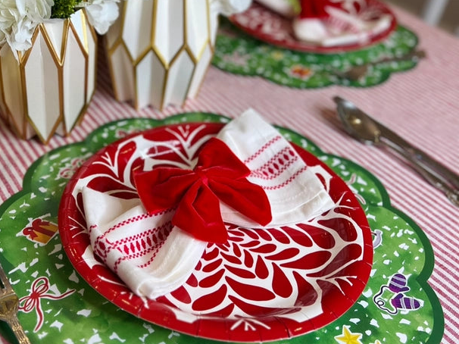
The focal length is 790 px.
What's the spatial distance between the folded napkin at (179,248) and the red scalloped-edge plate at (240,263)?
roughly 5.7 cm
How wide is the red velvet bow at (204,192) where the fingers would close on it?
roughly 11.1 cm
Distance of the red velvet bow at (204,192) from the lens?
roughly 66.6 cm
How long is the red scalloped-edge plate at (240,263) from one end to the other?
roughly 25.6 cm
